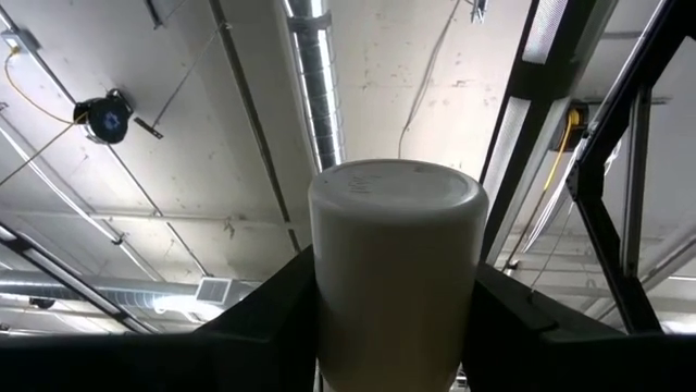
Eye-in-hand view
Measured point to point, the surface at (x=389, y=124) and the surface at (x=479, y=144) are 0.6 m apart.
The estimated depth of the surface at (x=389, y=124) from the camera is 2.3 m.
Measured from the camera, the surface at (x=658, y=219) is 2.5 m away.
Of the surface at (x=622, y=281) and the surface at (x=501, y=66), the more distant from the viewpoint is the surface at (x=501, y=66).
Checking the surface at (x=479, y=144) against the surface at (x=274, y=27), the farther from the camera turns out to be the surface at (x=479, y=144).
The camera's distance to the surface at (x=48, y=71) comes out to 2.1 m.
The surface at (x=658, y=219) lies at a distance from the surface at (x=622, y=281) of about 2.7 m.
